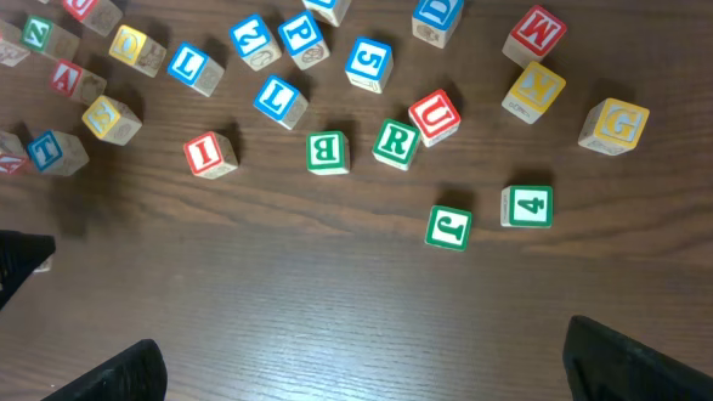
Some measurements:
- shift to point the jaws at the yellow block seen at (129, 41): Left: 20.1 centimetres / up: 6.8 centimetres.
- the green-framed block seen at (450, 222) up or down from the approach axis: Down.
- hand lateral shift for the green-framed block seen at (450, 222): Right: 7.4 centimetres.
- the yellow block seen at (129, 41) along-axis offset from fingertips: 31.1 centimetres.
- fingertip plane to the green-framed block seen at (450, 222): 19.8 centimetres.
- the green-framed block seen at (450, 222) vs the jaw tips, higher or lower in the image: Higher.
